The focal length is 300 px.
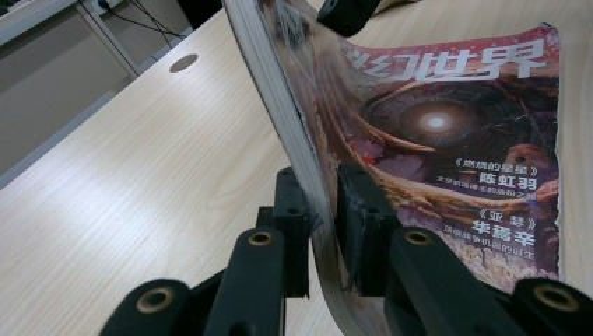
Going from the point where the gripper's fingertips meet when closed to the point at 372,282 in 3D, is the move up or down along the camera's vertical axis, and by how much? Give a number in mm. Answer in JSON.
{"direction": "down", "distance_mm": 22}

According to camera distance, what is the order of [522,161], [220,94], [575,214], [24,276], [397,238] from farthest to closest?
[220,94], [24,276], [522,161], [575,214], [397,238]

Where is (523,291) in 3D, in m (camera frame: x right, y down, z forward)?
(0.042, 0.023, 0.055)

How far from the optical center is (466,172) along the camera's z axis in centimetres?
17.3

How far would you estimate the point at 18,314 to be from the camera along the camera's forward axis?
233mm

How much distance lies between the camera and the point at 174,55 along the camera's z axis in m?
0.510

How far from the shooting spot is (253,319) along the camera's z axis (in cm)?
4.8

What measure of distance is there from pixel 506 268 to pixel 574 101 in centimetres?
13.5

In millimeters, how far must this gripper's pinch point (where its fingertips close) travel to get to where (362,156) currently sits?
99

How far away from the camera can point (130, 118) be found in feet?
1.323

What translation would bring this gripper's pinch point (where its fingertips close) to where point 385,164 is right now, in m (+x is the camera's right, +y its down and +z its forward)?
(0.048, -0.010, 0.083)

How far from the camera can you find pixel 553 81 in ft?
0.671

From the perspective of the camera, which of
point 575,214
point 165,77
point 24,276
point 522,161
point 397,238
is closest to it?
point 397,238

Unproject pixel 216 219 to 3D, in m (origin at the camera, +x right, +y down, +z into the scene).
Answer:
(-0.060, 0.038, 0.228)

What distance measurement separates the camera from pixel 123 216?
0.269 meters

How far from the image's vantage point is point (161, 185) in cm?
28.0

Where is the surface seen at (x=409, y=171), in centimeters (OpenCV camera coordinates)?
(6.9, 0.2, 18.7)

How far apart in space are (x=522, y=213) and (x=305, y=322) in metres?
0.120

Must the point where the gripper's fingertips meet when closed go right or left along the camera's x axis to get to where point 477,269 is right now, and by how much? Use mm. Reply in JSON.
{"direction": "right", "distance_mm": 68}

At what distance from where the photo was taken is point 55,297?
0.758ft

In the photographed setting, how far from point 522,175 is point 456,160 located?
0.033 m

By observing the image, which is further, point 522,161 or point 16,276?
point 16,276

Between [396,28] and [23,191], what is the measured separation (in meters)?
0.478

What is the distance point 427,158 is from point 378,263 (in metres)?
0.132

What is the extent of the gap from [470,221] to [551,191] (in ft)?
0.145

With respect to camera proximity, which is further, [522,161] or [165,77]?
[165,77]
